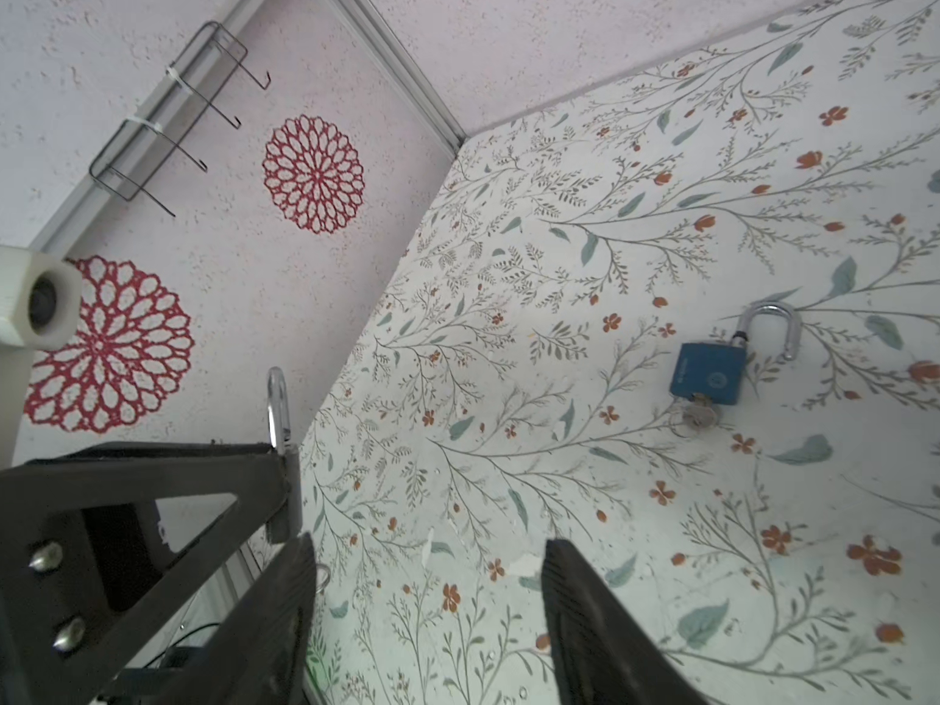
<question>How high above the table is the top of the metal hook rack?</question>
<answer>14.4 inches</answer>
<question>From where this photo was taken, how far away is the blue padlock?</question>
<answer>10.5 inches</answer>
